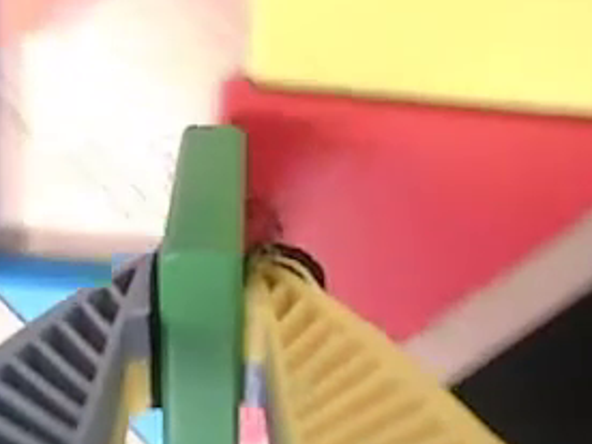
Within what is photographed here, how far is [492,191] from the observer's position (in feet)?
0.483

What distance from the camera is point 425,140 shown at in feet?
0.470

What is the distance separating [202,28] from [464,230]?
50mm

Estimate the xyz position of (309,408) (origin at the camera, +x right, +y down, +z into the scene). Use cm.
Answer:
(0.1, 1.8, 9.9)

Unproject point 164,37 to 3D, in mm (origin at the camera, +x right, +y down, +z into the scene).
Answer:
(-19, -27, 138)

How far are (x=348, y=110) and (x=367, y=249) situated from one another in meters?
0.023

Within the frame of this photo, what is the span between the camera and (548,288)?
0.154 m

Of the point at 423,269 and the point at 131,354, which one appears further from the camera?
the point at 423,269

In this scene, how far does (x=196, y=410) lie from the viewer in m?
0.117

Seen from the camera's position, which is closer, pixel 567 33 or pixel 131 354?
pixel 131 354

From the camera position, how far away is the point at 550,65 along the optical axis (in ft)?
0.456

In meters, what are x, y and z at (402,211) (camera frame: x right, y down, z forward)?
(0.016, -0.002, 0.148)

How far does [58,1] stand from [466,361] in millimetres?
84

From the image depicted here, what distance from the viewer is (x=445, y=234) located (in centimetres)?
15.0

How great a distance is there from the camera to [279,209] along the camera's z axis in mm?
147

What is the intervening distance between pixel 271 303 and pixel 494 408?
0.066 meters

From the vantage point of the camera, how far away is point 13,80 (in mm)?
141

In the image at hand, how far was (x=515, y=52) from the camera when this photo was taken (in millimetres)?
138

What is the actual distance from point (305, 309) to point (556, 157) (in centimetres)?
5.3

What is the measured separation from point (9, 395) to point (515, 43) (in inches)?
3.27
